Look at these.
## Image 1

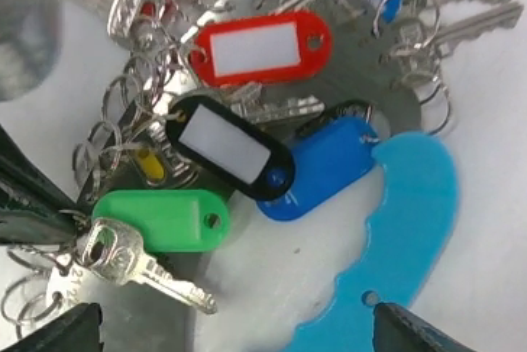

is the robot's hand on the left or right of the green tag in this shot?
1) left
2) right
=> 2)
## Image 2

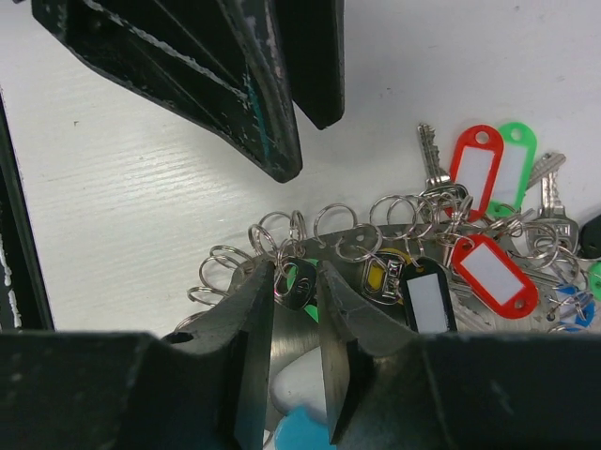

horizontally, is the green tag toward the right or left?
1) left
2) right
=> 2)
